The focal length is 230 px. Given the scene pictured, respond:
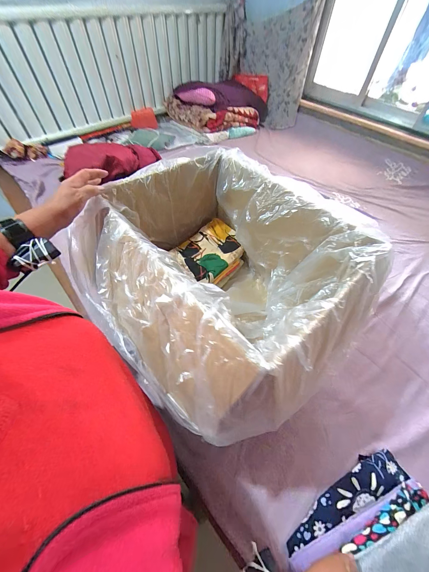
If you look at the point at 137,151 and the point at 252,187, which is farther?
the point at 137,151

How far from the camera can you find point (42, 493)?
17.4 centimetres

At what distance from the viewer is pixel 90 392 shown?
25.4 centimetres

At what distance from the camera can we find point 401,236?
3.409ft

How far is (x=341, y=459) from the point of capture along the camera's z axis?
0.55 meters

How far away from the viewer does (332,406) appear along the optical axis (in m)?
0.61

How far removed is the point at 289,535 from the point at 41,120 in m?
1.99

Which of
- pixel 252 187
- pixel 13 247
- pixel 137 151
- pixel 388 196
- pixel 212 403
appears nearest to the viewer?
pixel 212 403

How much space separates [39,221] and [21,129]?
50.32 inches

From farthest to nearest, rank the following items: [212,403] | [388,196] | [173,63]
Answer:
[173,63], [388,196], [212,403]

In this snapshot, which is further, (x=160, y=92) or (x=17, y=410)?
(x=160, y=92)

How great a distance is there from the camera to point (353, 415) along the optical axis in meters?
0.60

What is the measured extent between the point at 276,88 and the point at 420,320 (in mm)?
1936

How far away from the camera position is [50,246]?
1.420ft

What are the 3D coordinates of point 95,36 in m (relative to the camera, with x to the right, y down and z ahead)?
(-0.651, -1.374, 1.248)

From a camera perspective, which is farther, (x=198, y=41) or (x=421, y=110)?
(x=198, y=41)

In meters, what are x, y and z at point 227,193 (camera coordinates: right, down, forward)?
(0.043, -0.284, 0.691)

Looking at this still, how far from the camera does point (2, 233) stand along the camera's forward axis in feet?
1.32

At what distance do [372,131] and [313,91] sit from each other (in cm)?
55.0

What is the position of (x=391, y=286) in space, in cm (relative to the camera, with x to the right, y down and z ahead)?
(67.6, 0.2, 84.6)

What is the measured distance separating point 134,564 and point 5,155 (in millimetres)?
1706

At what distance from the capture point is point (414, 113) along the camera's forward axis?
4.669 ft

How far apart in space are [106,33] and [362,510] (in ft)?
7.24
